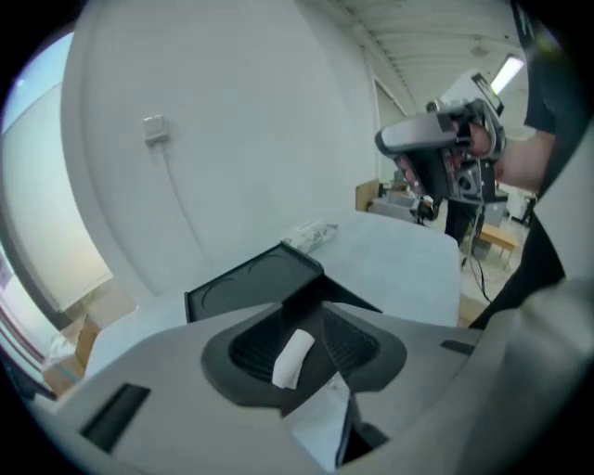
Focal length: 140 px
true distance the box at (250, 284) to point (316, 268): 0.132 metres.
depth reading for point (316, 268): 0.263 metres.
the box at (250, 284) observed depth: 0.252 metres.
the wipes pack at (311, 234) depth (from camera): 0.407 metres.
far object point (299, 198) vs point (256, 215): Point (299, 198).
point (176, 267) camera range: 0.464 metres.
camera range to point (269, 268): 0.286 metres.
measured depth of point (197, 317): 0.183 metres.
